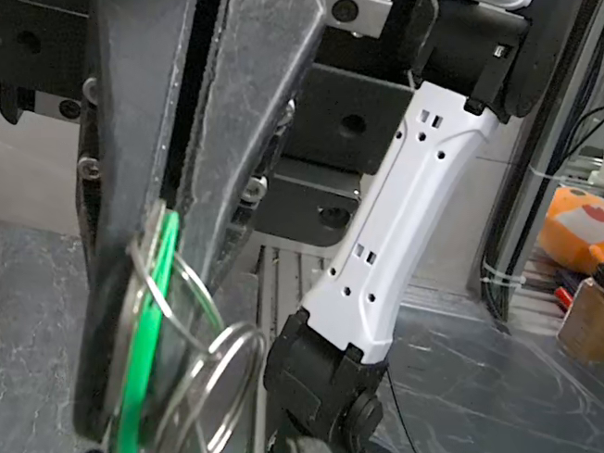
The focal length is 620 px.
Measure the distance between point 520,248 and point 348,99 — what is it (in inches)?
28.35

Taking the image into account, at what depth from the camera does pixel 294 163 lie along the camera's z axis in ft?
0.523

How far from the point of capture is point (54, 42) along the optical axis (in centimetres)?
13.3

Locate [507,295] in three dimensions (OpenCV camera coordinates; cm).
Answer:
(24.5, 7.3, 84.2)

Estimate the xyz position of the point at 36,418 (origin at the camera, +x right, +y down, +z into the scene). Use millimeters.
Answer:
(-238, 157, 550)

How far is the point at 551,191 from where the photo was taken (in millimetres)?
782

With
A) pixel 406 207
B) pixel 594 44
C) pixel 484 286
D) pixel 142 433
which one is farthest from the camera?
pixel 484 286

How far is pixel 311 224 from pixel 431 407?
1.839ft

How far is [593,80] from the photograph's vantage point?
27.95 inches

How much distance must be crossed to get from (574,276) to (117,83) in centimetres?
92.8

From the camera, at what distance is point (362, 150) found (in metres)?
0.158

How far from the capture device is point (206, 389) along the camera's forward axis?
0.090 metres

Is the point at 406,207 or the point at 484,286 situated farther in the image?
the point at 484,286

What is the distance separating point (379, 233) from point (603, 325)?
1.391 feet

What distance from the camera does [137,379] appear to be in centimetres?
8.4

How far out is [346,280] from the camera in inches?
19.03

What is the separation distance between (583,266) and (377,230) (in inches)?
21.18

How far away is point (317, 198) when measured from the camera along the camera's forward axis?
160 millimetres

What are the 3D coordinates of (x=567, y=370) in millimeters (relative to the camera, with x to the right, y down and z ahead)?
(289, 143, 788)

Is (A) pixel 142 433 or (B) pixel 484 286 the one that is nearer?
(A) pixel 142 433

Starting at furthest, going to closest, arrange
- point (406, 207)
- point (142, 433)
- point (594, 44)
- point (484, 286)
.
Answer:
point (484, 286) → point (594, 44) → point (406, 207) → point (142, 433)

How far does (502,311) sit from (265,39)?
775 millimetres
